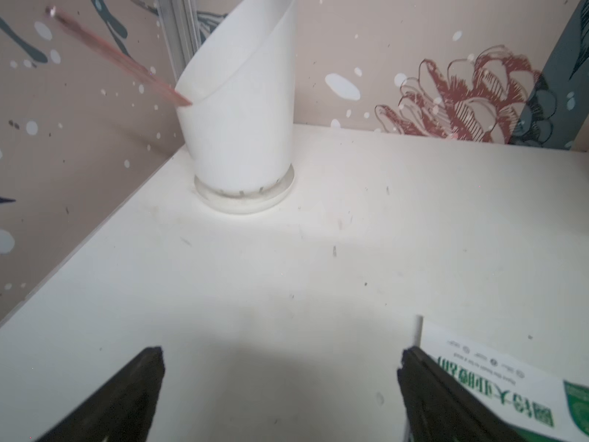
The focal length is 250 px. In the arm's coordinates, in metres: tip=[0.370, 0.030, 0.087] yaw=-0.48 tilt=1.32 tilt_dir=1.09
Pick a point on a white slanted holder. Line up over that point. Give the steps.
White slanted holder: pixel (239, 126)
Spot straight below the gripper: (281, 414)
Offset right in the picture ≈ -0.034 m
Offset up in the picture ≈ 0.160 m
Picture right, in the arm's axes = (cos(yaw), sin(yaw)) = (cos(-0.48), sin(-0.48)) = (0.887, -0.462)
Picture up, in the arm's axes = (-sin(yaw), cos(yaw)) = (0.462, 0.887)
Move = offset right × picture right + offset up × picture up = -0.034 × (0.887, -0.462) + 0.160 × (0.462, 0.887) = (0.044, 0.158) m
Goal = tip + move = (0.370, 0.030) + (0.044, 0.158) = (0.414, 0.188) m
Distance to move = √(0.044² + 0.158²) = 0.164 m
Already lined up (within 0.02 m)? 0.164 ≥ 0.02, so no
